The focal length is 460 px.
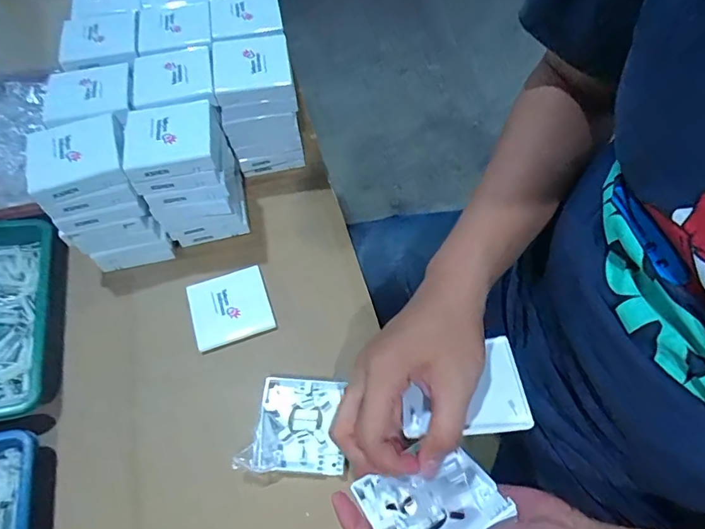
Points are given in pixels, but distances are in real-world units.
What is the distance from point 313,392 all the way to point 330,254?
17.2 centimetres

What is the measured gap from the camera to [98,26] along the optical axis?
54.1 cm

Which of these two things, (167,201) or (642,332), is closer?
(642,332)

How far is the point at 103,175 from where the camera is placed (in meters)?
0.440

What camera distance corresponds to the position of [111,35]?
53.5 cm

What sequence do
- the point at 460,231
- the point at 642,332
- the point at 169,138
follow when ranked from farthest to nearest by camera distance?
the point at 169,138
the point at 460,231
the point at 642,332

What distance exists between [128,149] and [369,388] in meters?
0.330

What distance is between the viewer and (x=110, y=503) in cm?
45.0

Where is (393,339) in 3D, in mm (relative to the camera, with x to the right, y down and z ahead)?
(29, 52, 315)

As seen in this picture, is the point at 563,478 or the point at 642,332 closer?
the point at 642,332

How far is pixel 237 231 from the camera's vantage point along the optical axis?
0.572 m

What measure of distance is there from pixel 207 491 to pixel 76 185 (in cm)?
33.4

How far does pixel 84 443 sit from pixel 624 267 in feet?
1.684

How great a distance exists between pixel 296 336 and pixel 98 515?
0.262 meters

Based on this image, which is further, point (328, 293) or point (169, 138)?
point (328, 293)

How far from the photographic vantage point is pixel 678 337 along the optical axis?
0.268 metres

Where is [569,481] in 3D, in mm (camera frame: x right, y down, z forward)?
(183, 183, 380)

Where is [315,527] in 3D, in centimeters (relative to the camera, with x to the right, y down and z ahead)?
(-3.6, 25.8, 44.7)

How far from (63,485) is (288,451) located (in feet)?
0.718

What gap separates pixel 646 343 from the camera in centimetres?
28.4

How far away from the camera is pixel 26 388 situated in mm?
466

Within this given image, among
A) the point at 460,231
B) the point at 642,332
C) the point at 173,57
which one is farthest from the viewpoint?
the point at 173,57

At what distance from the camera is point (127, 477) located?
467 mm
